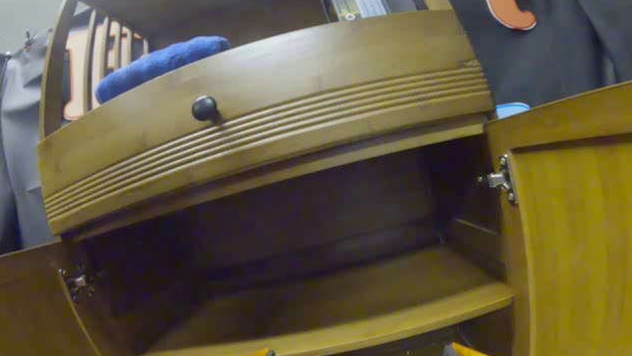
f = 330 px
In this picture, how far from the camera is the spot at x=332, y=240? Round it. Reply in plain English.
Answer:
The spot at x=332, y=240 lies at roughly 69 cm from the camera.
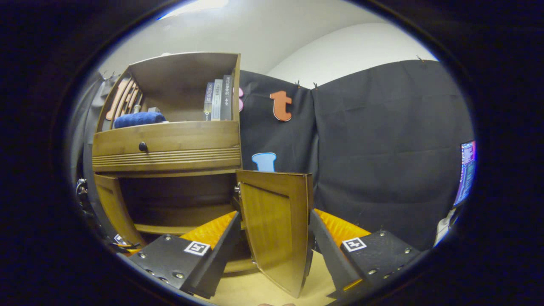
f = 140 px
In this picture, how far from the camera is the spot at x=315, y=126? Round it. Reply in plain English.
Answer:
The spot at x=315, y=126 lies at roughly 114 cm from the camera.
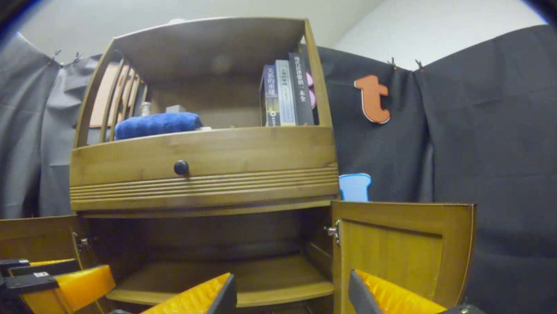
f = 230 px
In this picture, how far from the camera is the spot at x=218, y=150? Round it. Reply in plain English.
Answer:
The spot at x=218, y=150 lies at roughly 39 cm from the camera.
